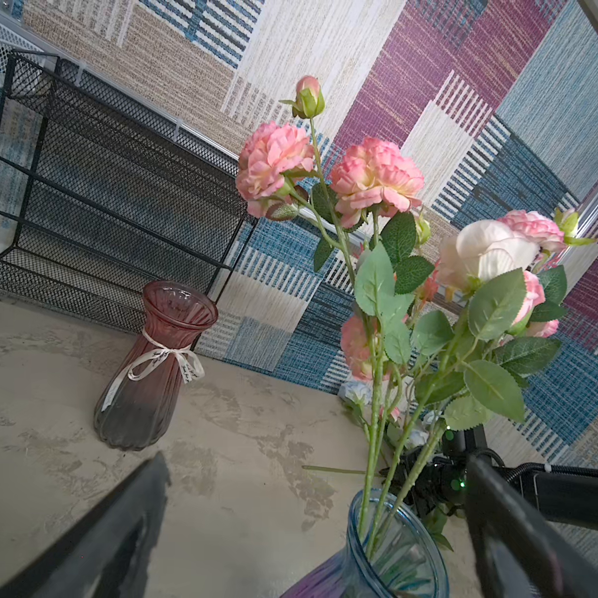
> In this wrist-cam shot, is the vase at (140, 395) right of the fingers?
A. No B. Yes
A
> How far in the gripper's pointing direction does the vase at (140, 395) lie beyond the fingertips?
A. 15.2 centimeters B. 51.8 centimeters C. 28.1 centimeters
C
> Is the white ribbon at (156, 356) beyond where the jaws end up after a 20 centimeters advance along their pointing direction?
A. Yes B. No
A
> What's the lateral misalignment of the white ribbon at (156, 356) relative to the jaws?
A. right 19.6 centimeters B. left 19.6 centimeters
B
